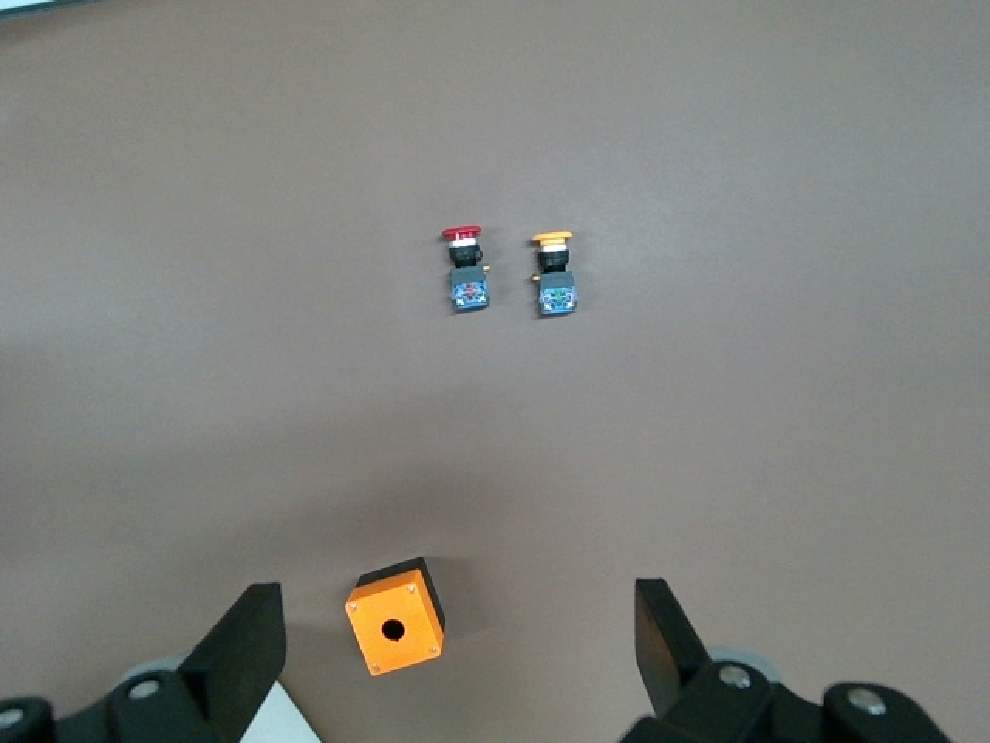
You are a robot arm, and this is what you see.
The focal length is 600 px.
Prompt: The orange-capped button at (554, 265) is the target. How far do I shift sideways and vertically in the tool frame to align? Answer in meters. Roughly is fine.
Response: You'd move 0.07m right and 0.11m up.

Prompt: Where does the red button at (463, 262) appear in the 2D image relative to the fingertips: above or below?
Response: The red button at (463, 262) appears above the fingertips in the 2D image.

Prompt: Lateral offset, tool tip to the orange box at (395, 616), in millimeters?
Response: 84mm left, more or less.

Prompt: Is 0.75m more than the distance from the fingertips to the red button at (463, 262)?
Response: Yes.

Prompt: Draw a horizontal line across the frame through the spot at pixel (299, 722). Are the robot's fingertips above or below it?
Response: The robot's fingertips appear above the spot at pixel (299, 722) in the frame.

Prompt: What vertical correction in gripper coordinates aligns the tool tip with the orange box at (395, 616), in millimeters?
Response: Shift 216mm down.

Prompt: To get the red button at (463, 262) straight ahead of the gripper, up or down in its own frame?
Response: Shift up.

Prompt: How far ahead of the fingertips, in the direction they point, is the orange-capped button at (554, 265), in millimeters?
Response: 421mm along the approach axis.

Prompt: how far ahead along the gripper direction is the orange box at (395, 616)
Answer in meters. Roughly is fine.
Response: That'd be 0.38m.

